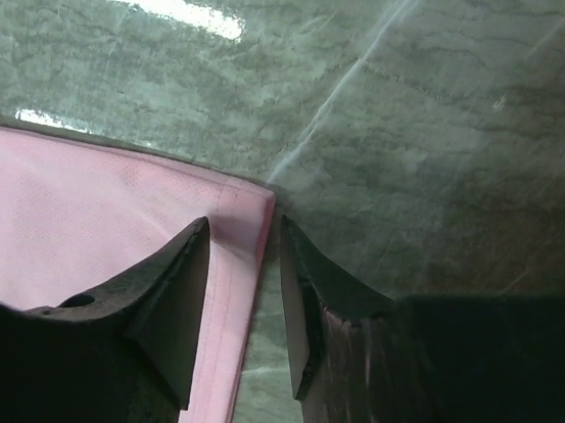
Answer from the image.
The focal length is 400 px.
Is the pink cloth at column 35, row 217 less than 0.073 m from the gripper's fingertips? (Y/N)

N.

